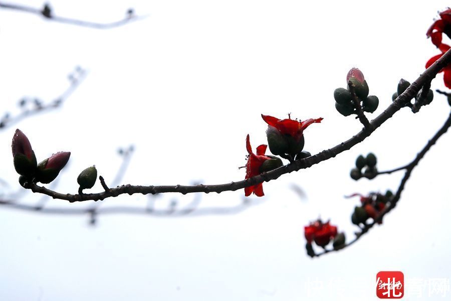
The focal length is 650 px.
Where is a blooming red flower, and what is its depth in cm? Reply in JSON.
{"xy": [254, 167], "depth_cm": 89.5}
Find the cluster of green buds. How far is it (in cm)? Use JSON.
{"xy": [355, 95], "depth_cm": 86.4}
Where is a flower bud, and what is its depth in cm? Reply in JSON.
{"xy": [23, 155], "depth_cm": 85.0}
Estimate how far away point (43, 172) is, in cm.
85.9
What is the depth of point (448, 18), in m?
0.989
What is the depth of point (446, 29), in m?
0.997
